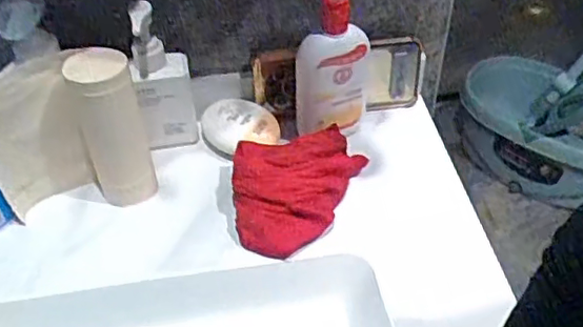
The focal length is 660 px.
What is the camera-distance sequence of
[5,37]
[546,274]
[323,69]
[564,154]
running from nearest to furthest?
1. [546,274]
2. [5,37]
3. [323,69]
4. [564,154]

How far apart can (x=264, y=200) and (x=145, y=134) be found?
0.119 m

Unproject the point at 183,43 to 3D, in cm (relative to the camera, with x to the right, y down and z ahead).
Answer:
(-10.0, -11.2, 61.5)

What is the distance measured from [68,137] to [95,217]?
7.4 cm

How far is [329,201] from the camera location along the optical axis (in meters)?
0.563

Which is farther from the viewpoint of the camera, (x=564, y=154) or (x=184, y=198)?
(x=564, y=154)

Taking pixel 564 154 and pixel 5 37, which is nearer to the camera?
pixel 5 37

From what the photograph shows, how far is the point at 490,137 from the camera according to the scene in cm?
161.4

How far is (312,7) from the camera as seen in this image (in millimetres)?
589

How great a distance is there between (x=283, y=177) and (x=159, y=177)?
129 mm

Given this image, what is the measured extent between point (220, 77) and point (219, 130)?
60 mm

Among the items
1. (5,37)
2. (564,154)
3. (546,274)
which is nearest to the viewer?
(546,274)

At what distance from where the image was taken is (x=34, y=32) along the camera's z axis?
1.736ft

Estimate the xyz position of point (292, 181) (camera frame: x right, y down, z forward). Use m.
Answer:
(0.000, 0.015, 0.553)

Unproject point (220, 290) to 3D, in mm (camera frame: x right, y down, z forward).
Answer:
(-60, 107, 555)

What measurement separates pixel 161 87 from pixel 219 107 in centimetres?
6.4

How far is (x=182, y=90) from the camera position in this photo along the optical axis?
0.607 m

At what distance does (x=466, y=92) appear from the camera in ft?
5.367

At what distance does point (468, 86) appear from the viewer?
163.9 cm

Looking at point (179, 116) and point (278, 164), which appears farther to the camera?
point (179, 116)

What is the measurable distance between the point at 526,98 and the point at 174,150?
123.0 cm

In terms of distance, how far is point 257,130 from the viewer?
61.1cm

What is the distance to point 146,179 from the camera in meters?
0.589
